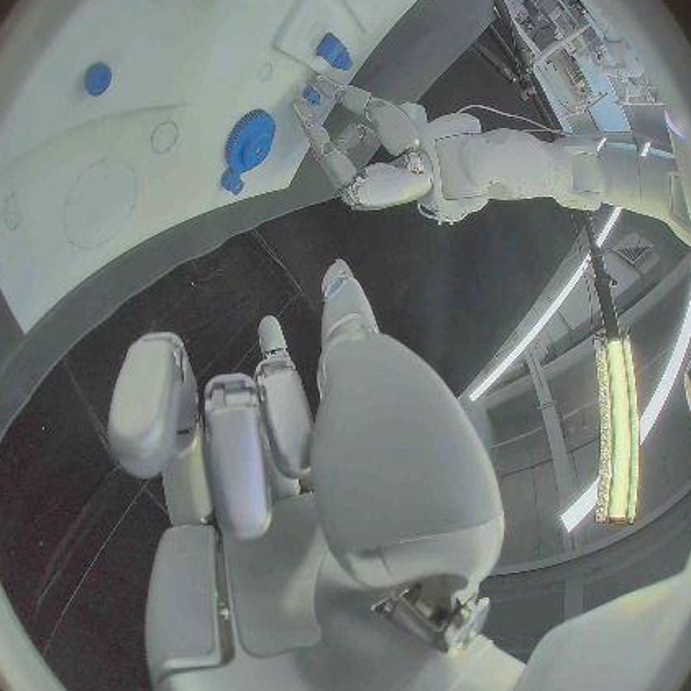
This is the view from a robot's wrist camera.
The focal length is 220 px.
Checking the point at (422, 248) against the point at (307, 304), the one with less depth is the point at (422, 248).
From the lens, the point at (514, 273) is about seven hundred fifty-three millimetres away.
Comparing the point at (299, 299) and the point at (494, 429), the more distant object is the point at (494, 429).
The real-world distance between the point at (422, 269) and the point at (494, 429) is approximately two thousand eight hundred seventy-five millimetres.
The distance from the camera to the point at (519, 281) comes out to seven hundred sixty millimetres.
The direct distance between the point at (514, 273) and the point at (299, 299) works out to nine hundred thirty-five millimetres.
